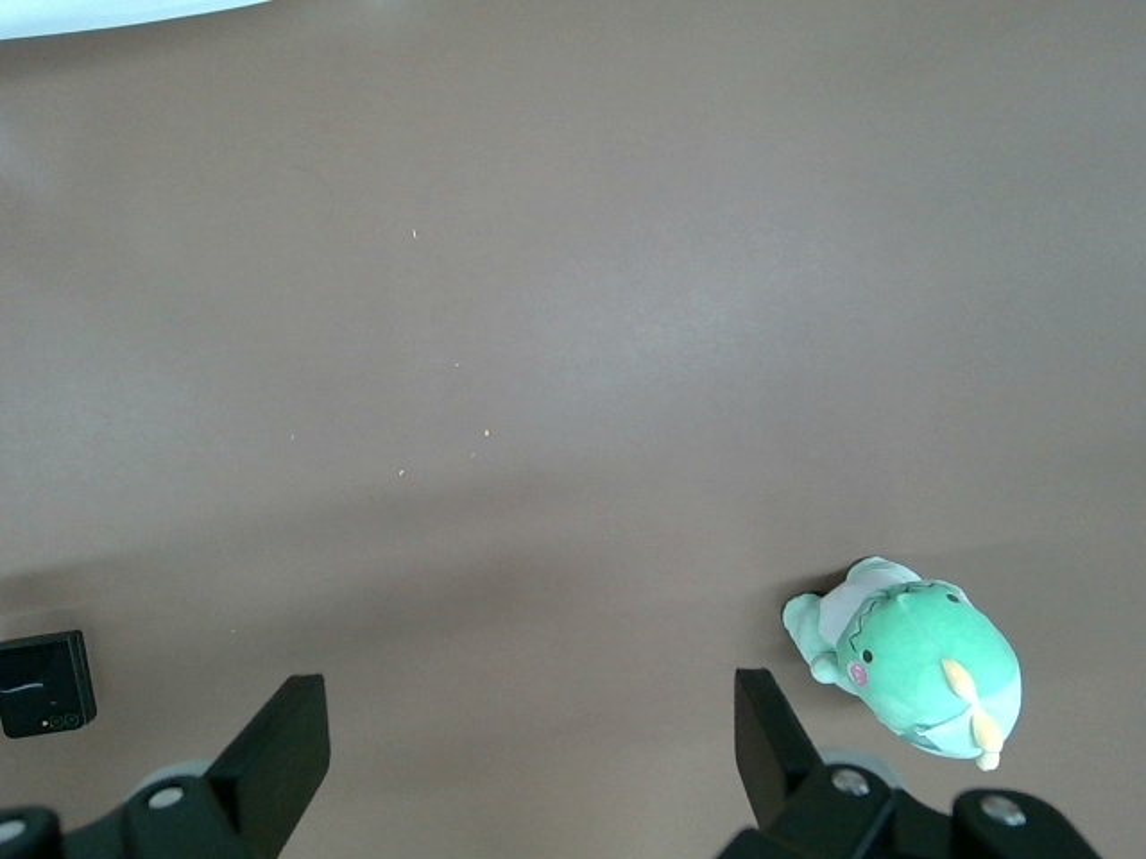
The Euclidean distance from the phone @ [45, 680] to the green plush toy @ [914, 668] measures 692 millimeters.
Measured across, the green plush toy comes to 97 millimeters.
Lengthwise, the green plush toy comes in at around 155 millimeters.
